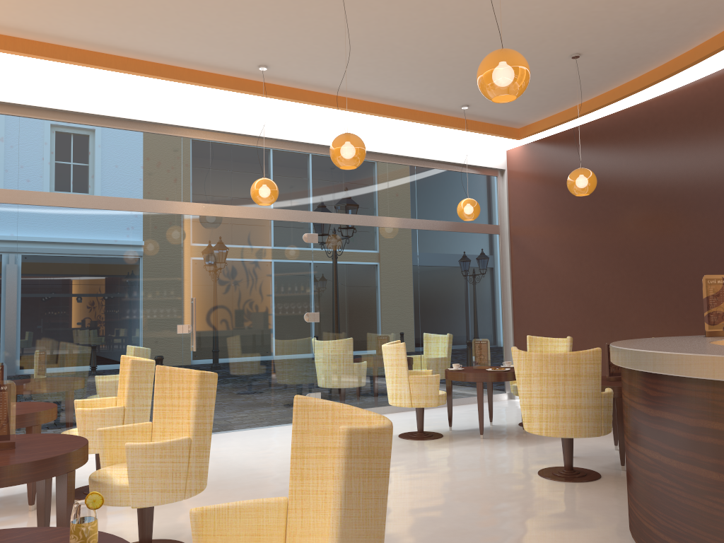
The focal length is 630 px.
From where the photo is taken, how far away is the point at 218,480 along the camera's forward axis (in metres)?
5.06

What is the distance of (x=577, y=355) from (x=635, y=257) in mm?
3549

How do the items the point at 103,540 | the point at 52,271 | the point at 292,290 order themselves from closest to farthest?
the point at 103,540, the point at 52,271, the point at 292,290

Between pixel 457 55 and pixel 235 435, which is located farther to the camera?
pixel 235 435

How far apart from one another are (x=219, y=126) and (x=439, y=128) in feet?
10.1

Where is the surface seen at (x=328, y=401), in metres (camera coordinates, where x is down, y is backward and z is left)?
(0.45, -2.15, 0.12)

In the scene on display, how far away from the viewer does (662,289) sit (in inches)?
287

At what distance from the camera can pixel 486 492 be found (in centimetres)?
454

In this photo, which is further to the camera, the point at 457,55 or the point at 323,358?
the point at 323,358

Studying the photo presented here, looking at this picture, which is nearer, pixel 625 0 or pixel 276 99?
pixel 625 0

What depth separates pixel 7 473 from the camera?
107 inches

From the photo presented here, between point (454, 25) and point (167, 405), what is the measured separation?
4.28m

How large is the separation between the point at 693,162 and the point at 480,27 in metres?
2.94

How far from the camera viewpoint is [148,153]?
6985 mm

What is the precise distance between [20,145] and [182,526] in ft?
14.5

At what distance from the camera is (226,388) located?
7238mm

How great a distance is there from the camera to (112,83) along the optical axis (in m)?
6.76

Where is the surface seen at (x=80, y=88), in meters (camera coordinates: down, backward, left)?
(-1.92, -6.59, 2.96)

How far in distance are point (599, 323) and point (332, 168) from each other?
401cm

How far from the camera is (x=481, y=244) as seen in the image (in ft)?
30.8

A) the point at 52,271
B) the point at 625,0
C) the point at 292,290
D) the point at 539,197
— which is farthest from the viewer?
the point at 539,197

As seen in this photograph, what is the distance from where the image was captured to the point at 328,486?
2074 millimetres

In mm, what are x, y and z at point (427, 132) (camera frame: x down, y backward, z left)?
(-1971, -8893, -928)
